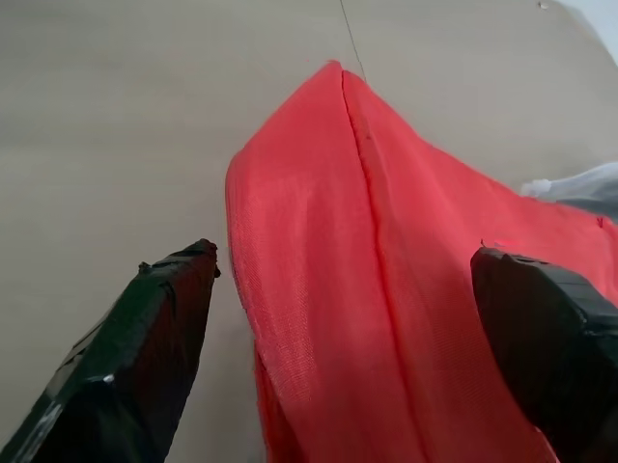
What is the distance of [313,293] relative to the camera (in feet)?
0.30

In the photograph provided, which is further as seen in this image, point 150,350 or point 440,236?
point 440,236

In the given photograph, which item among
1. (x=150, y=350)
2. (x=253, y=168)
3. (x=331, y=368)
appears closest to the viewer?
(x=150, y=350)

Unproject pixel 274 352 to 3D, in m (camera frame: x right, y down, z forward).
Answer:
(-0.007, 0.027, 0.086)

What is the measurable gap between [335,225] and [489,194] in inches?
3.55

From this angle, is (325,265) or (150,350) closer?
(150,350)

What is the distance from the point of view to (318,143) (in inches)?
4.57

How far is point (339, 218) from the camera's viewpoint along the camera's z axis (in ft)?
0.34

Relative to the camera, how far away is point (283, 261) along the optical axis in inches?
3.77

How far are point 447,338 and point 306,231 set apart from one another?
0.143 feet

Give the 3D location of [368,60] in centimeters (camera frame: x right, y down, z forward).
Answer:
(4.7, -12.6, 27.8)

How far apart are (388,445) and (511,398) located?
0.03 m

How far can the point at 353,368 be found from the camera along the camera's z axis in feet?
0.27

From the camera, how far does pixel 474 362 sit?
8.6 centimetres

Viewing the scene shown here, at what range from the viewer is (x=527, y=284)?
7.6cm

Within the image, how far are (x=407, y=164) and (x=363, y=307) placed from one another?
0.05m

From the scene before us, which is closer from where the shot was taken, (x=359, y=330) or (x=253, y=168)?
(x=359, y=330)

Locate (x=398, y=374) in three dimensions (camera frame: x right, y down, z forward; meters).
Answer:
(0.021, 0.031, 0.083)

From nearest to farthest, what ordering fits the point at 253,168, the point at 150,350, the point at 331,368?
the point at 150,350
the point at 331,368
the point at 253,168

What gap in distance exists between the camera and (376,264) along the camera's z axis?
9.5cm

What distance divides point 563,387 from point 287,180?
0.08 meters

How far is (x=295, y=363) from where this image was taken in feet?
0.28

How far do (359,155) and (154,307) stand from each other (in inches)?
2.89
